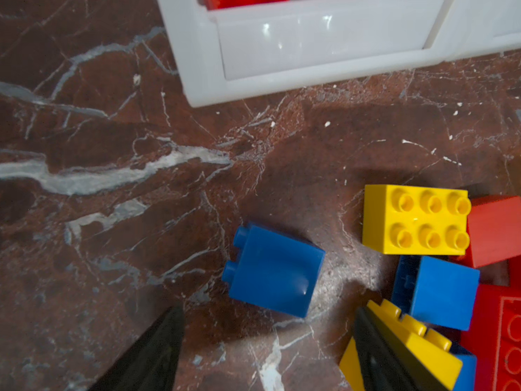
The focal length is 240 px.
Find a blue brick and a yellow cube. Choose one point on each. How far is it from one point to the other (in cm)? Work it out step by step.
Blue brick: at (273, 274), depth ≈ 11.0 cm
Yellow cube: at (413, 218), depth ≈ 11.8 cm
Gap in the image plane ≈ 7.4 cm
Depth gap = 11.8 − 11.0 = 0.8 cm
Distance = √(gap in the image plane² + depth gap²) = √(7.4² + 0.8²) = 7.4 cm
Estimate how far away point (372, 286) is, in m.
0.14
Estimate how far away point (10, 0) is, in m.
0.10
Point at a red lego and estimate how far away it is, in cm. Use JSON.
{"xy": [505, 337], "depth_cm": 12.9}
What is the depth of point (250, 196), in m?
0.12
